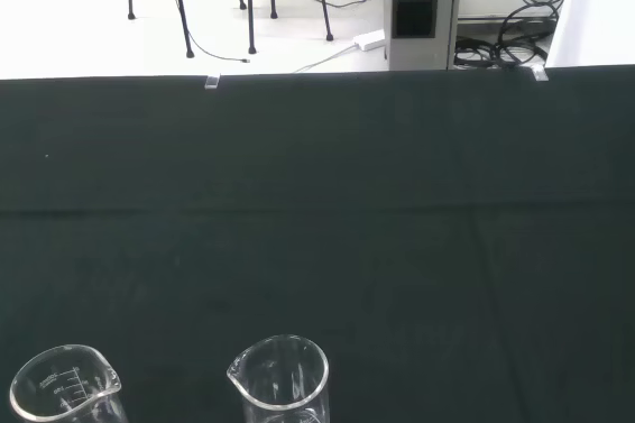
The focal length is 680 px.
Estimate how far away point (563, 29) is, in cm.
218.8
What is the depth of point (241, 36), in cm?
284.7
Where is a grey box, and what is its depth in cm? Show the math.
Location: (420, 15)
Edges: (385, 17), (457, 17)
Size in pixels = 457 − 385 = 72 px
True size ≈ 24.0 cm
Depth = focal length × true size ÷ size in pixels = 680 × 24.0 ÷ 72 = 226.7 cm
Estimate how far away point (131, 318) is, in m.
0.667
